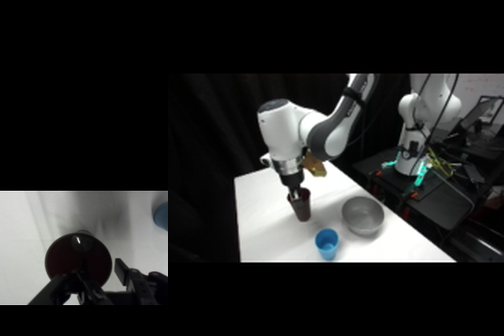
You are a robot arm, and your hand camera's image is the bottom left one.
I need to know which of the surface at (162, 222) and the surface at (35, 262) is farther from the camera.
the surface at (35, 262)
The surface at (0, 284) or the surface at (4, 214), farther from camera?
the surface at (0, 284)
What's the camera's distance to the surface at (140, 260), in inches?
around 11.0 in
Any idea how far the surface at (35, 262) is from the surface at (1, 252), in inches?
around 3.7 in
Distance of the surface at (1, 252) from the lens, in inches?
around 11.6 in
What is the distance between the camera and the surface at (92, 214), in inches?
around 9.7 in
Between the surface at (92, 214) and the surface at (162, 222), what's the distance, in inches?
around 5.5 in
